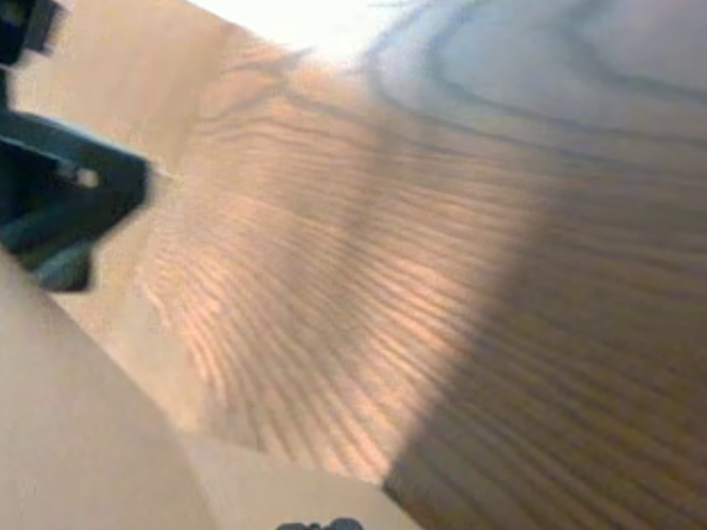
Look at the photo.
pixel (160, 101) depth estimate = 90.4 centimeters
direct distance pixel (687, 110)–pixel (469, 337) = 11.1 centimeters
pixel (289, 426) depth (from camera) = 40.2 centimeters
